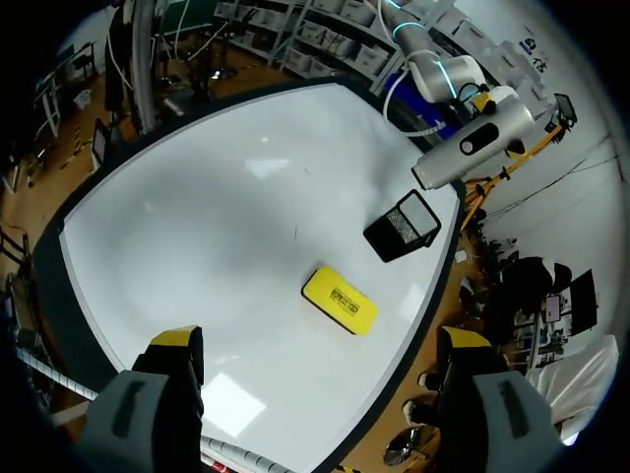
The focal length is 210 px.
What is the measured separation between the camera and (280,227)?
30.3cm

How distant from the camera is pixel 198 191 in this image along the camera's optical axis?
272mm

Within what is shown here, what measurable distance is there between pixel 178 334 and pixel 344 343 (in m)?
0.247

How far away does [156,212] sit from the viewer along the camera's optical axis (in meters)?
0.234

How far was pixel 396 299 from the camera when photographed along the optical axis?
1.093 ft

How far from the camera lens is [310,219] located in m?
0.327

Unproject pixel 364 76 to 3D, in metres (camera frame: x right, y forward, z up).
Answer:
(0.441, 1.547, 1.633)

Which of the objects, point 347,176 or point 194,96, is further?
point 194,96

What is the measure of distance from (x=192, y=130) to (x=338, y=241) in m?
0.351

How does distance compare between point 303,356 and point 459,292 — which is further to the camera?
point 459,292

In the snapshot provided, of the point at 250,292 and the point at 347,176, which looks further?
the point at 347,176

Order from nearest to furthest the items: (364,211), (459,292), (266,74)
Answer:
(364,211)
(459,292)
(266,74)

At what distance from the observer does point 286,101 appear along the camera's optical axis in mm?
428

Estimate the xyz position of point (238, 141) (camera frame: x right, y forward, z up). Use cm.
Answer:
(-15.1, 33.3, 18.5)

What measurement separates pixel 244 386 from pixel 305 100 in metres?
0.617

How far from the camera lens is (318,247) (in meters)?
0.314

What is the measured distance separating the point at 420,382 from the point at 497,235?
6.941 feet

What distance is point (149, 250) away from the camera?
0.213 meters

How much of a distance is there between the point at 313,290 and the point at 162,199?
26.2cm

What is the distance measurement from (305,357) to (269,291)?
0.102 meters

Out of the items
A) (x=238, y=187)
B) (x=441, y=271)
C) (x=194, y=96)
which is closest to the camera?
(x=238, y=187)

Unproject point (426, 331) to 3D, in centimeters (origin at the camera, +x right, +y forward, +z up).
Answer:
(20.6, 33.6, -17.4)

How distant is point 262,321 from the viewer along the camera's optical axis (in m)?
0.244
